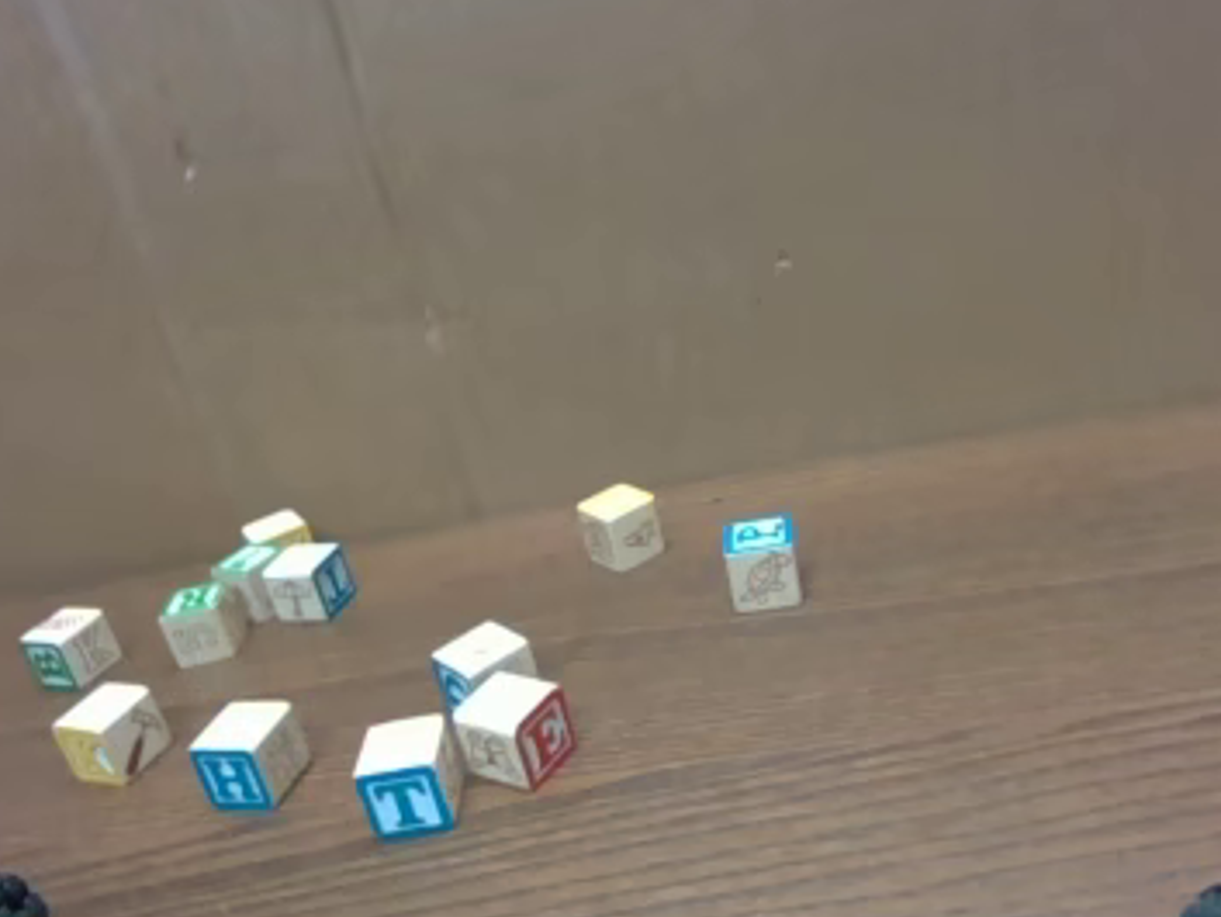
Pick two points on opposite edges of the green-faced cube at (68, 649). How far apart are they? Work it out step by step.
True size ≈ 4.2 cm
Edges: (36, 674), (105, 622)
Size in the image = sqrt((105 - 36)^2 + (674 - 622)^2) = 86 px
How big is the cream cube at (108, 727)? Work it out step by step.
True size ≈ 4.1 cm
Edges: (87, 695), (138, 773)
Size in the image = sqrt((138 - 87)^2 + (773 - 695)^2) = 93 px
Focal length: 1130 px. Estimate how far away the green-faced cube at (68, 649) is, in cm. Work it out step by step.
Distance = focal length * true size / size in the image = 1130 * 4.2 / 86 = 55.2 cm
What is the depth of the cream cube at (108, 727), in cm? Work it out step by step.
Distance = focal length * true size / size in the image = 1130 * 4.1 / 93 = 49.8 cm
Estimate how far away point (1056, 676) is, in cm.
41.1
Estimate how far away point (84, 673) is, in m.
0.561
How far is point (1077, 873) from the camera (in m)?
0.327
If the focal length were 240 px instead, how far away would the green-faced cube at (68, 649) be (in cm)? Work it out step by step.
Distance = focal length * true size / size in the image = 240 * 4.2 / 86 = 11.7 cm
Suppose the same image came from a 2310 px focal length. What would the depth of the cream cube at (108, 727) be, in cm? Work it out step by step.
Distance = focal length * true size / size in the image = 2310 * 4.1 / 93 = 101.8 cm
